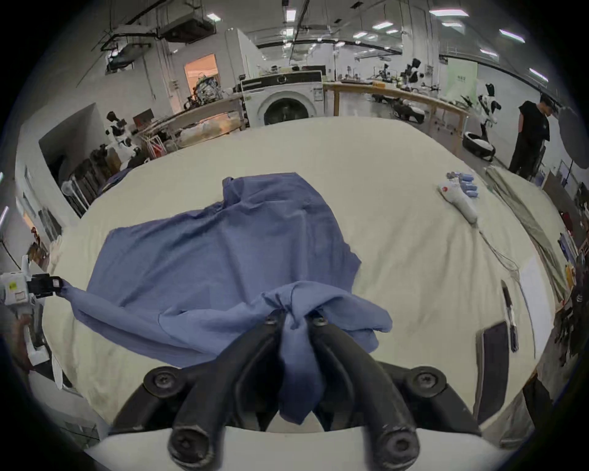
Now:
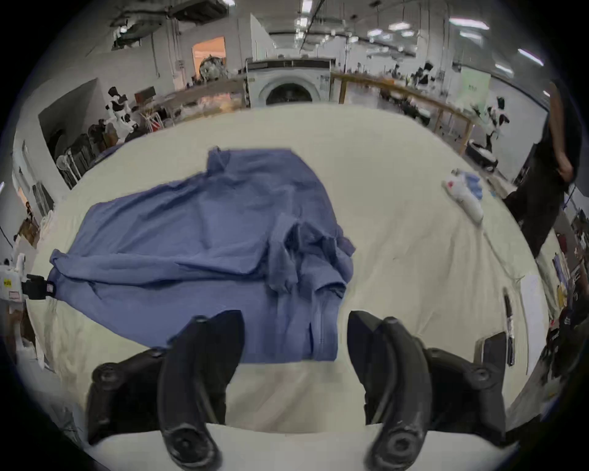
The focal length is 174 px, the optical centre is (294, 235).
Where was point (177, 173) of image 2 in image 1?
[193, 202]
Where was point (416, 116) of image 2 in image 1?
[410, 116]
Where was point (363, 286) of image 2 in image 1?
[370, 292]
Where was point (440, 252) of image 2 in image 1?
[438, 254]
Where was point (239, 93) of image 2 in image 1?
[236, 111]
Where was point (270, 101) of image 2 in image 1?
[268, 118]
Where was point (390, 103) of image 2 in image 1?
[383, 105]
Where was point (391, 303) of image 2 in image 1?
[394, 306]
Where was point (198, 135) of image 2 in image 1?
[206, 160]
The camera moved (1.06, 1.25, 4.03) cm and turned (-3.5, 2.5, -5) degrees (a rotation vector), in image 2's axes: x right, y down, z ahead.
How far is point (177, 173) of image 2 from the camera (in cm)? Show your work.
Match in image 1: (193, 202)
Lens distortion: too large to triangulate
Depth by eye ≈ 34.4 cm
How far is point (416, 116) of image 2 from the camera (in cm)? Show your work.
Match in image 1: (410, 116)
Lens distortion: too large to triangulate
Depth by eye ≈ 250.2 cm
